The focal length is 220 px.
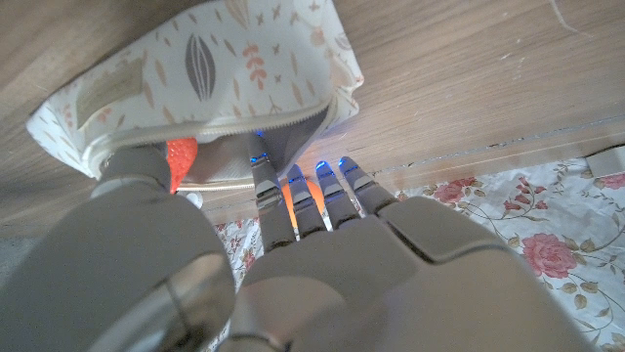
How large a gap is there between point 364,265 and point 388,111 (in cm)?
15.3

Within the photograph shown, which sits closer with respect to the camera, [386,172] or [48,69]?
[48,69]

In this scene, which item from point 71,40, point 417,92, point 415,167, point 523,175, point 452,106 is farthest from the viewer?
point 523,175

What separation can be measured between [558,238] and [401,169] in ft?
1.207

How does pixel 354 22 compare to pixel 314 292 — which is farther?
pixel 354 22

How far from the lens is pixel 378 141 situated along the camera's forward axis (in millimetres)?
246

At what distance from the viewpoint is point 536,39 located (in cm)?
12.7

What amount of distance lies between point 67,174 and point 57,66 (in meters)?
0.184

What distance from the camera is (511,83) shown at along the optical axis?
168 mm

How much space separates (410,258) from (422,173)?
0.416 m

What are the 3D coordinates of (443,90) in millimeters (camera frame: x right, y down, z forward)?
(103, -63, 165)

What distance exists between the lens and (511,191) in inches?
19.58

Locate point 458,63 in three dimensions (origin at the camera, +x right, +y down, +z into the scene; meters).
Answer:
(0.095, -0.068, 0.138)

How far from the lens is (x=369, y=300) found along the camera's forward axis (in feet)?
0.186

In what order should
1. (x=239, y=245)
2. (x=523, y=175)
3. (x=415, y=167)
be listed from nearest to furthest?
(x=415, y=167) → (x=523, y=175) → (x=239, y=245)

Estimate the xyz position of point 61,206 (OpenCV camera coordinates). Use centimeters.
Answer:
(-39.1, 3.7, 34.7)

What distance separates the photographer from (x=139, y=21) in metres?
0.095

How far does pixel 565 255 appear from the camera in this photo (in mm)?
427

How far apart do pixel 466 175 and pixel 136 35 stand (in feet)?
1.953

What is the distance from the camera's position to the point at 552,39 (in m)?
0.129

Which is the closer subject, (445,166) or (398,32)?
(398,32)

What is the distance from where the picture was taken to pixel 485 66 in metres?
0.144

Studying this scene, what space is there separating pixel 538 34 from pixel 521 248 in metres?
0.501
